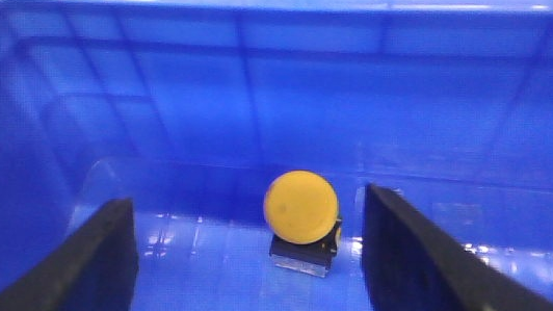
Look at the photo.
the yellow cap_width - 3.8 cm.
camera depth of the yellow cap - 26.7 cm.
